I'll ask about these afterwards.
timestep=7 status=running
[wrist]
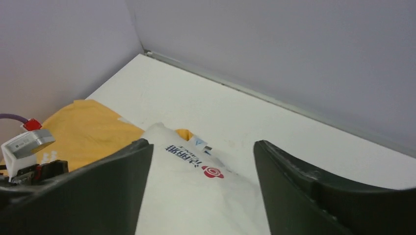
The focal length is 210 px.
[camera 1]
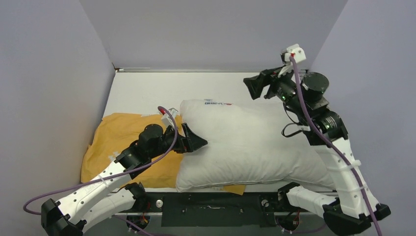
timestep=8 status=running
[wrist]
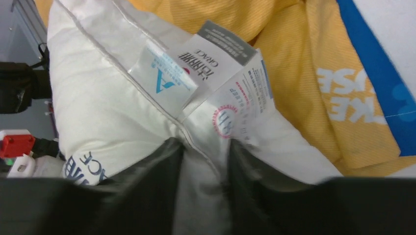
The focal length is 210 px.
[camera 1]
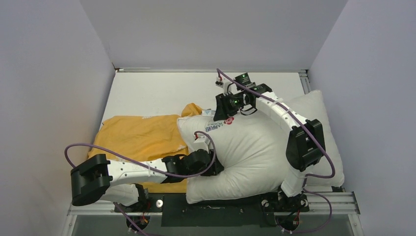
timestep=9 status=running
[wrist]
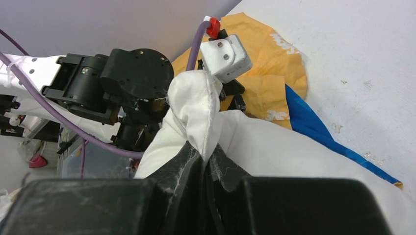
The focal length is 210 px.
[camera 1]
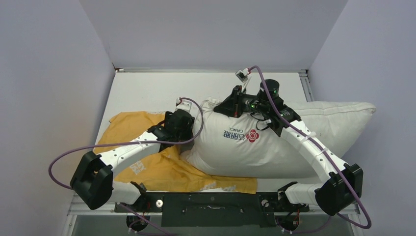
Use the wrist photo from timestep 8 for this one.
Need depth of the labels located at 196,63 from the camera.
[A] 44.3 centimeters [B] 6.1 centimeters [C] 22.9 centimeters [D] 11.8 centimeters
D
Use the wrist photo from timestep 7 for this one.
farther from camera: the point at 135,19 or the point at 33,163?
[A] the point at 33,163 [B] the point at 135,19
B
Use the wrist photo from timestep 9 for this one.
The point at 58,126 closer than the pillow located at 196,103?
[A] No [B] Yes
A
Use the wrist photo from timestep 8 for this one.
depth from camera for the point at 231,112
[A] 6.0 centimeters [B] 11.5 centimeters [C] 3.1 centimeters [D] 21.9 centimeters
B
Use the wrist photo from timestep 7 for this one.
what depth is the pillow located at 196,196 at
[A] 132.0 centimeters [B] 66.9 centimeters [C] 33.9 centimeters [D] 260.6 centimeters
C
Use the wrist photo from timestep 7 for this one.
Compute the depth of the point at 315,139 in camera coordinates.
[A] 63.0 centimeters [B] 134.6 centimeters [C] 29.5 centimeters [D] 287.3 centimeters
A
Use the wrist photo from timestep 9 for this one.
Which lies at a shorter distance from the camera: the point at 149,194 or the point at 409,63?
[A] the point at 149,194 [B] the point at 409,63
A
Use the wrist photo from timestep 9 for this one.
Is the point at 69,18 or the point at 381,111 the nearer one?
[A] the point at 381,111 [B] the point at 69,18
A
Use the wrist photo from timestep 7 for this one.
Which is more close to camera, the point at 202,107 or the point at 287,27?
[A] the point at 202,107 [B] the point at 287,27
B
